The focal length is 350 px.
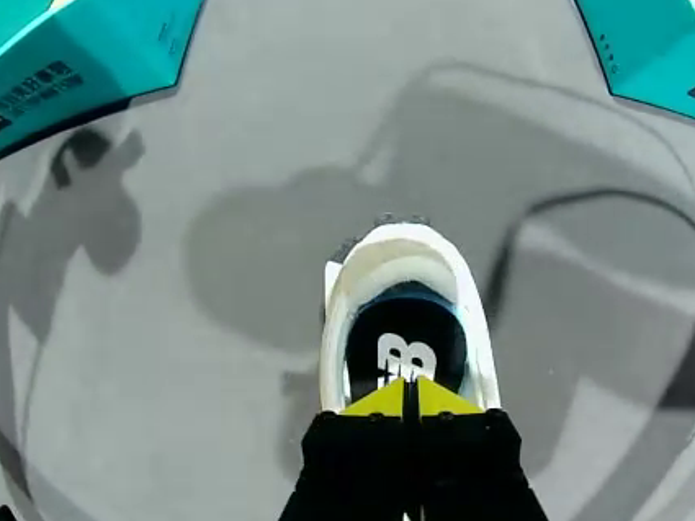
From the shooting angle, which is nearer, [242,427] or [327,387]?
[327,387]

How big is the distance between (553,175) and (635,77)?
0.451 ft

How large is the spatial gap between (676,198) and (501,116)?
21.2 cm

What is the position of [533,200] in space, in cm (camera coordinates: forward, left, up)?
(23.5, -14.1, 4.7)

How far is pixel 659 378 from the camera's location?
0.710 ft

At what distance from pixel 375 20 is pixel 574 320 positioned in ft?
1.008

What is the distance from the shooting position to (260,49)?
0.840ft

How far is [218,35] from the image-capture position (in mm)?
260

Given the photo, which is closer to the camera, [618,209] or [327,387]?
[327,387]

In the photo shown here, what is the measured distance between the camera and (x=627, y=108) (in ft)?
0.767

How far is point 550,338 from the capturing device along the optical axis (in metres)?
0.228

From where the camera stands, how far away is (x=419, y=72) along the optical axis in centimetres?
24.7

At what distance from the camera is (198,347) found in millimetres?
241

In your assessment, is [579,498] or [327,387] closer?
[327,387]

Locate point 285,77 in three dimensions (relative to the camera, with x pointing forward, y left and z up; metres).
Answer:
(0.252, 0.056, 0.147)

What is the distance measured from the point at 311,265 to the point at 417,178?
0.319 feet

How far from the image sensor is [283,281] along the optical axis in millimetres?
241

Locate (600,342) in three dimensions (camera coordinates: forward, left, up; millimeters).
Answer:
(224, -205, -70)

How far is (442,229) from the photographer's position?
0.780 ft

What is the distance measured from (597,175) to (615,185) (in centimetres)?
2.2

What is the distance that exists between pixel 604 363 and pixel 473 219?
0.170 meters
